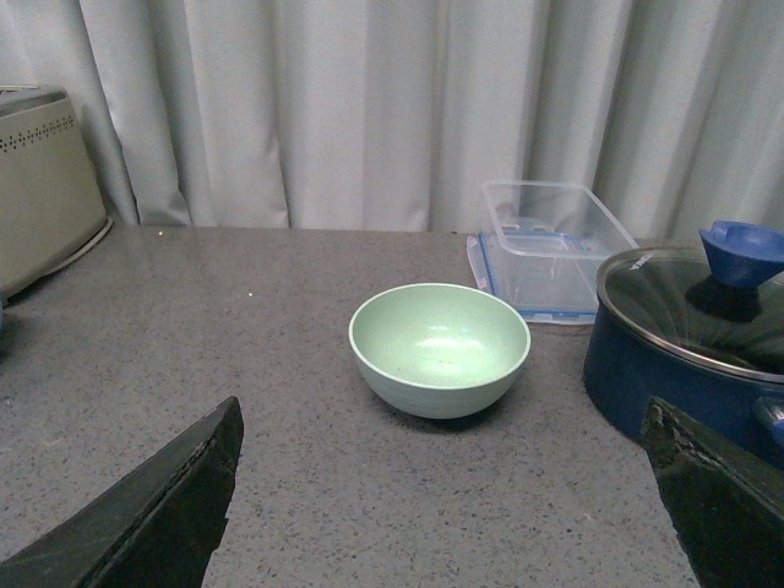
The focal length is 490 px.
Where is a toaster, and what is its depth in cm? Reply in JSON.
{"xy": [53, 211], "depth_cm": 57.6}
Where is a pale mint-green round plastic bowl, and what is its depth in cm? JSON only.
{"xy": [439, 348], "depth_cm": 43.3}
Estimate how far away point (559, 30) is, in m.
0.59
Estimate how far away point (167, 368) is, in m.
0.43
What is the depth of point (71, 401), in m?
0.39
